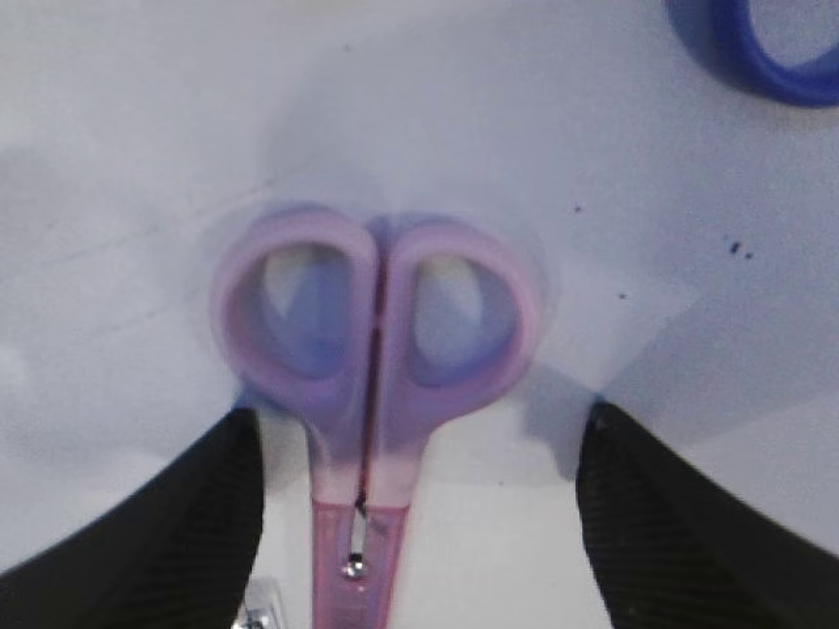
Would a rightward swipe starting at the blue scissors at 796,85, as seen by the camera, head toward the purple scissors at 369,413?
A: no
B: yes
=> A
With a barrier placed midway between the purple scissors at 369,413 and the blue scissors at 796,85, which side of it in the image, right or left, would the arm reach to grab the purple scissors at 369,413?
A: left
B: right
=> A
